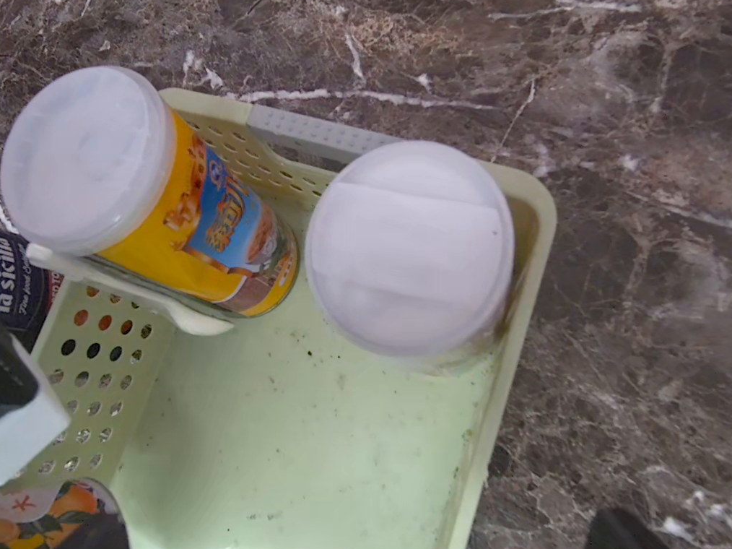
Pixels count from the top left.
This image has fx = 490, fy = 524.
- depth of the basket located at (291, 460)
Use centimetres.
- I'd say 26.9 cm.
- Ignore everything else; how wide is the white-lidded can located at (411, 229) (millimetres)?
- Roughly 65 mm.
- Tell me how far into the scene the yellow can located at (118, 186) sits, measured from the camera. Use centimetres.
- It's 16.5 cm away.
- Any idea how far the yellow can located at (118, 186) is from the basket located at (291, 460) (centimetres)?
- That's roughly 17.0 cm.
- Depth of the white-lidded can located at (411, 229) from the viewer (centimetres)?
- I'd say 15.2 cm.
